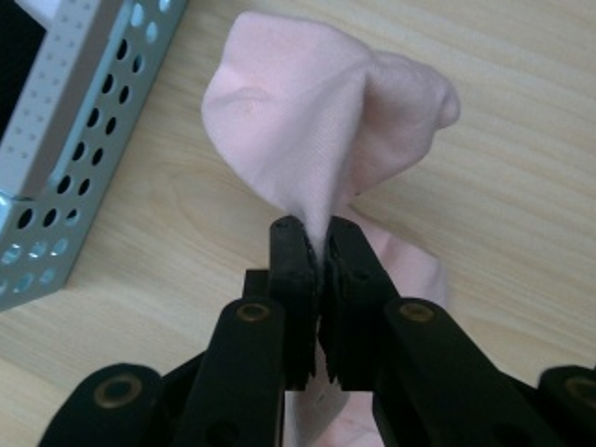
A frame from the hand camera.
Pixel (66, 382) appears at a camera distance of 0.199 m.
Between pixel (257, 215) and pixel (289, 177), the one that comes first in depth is pixel (289, 177).
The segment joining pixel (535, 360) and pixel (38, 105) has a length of 0.223 m.
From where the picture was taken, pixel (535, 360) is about 0.191 m away.
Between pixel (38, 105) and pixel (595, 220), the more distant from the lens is pixel (595, 220).
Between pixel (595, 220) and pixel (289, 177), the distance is 0.157 m.
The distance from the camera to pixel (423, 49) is 0.191 m.
